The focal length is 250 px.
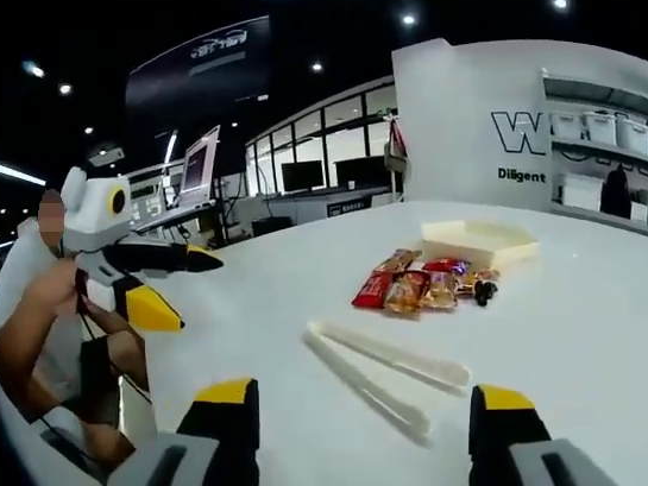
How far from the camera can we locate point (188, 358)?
19.5cm

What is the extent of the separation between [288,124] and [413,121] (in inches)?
117.42

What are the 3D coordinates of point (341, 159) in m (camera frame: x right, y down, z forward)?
(0.268, -1.405, 4.056)

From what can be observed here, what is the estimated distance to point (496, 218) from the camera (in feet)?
2.054

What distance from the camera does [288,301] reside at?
28.9 centimetres

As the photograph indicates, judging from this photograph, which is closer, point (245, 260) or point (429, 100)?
point (245, 260)

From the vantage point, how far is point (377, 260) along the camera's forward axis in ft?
1.241

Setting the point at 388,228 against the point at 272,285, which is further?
the point at 388,228

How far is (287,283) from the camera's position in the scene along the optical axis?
0.343 m

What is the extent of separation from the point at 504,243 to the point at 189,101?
4.497 metres

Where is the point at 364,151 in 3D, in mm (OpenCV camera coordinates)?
(596, -1456, 3738)

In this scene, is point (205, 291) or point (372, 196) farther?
point (372, 196)

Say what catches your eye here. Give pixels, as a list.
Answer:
- container (478,244)

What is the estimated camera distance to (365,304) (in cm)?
24.2

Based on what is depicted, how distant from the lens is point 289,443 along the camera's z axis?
106 mm

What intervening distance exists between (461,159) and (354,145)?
1.947m

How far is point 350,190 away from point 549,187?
182.9 cm

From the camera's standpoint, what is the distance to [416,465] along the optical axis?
0.262ft
